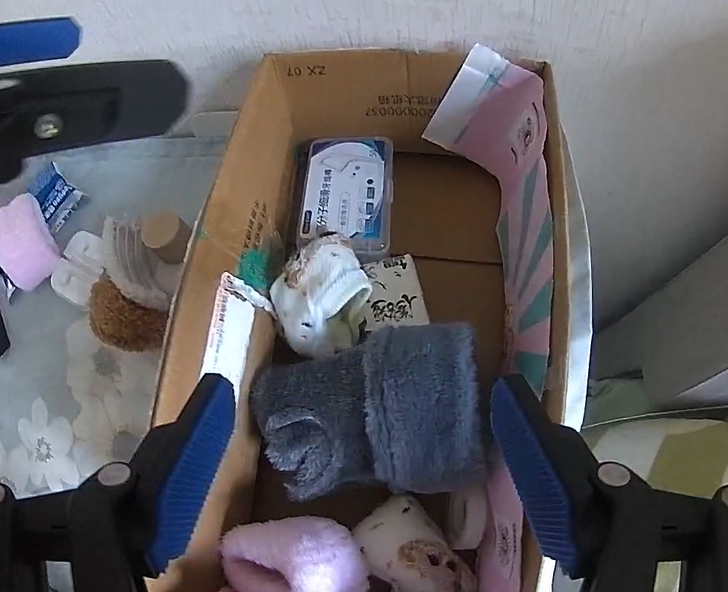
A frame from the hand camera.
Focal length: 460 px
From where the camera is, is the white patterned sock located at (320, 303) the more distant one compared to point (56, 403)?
no
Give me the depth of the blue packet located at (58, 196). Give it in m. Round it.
0.34 m
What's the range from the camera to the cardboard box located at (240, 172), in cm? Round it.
22 cm
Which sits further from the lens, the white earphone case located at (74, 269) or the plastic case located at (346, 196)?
the white earphone case
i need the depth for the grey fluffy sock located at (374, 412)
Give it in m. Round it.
0.20 m
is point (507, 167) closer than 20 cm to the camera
no
